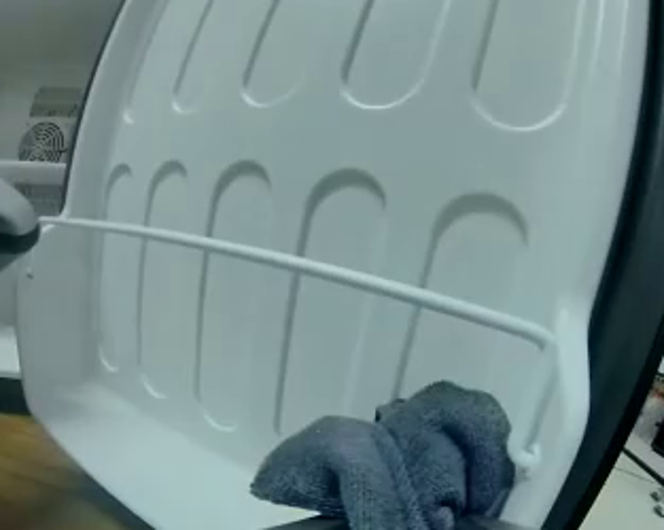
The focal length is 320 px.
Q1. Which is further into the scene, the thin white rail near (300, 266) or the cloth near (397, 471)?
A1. That would be the thin white rail.

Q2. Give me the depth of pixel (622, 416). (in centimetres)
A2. Approximately 7.9 cm.

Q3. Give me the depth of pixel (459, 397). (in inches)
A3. 3.8 in.

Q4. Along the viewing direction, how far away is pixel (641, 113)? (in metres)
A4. About 0.085 m.

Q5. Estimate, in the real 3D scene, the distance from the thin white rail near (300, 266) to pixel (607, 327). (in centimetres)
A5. ~13.4 cm

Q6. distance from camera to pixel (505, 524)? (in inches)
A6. It's 2.5 in away.

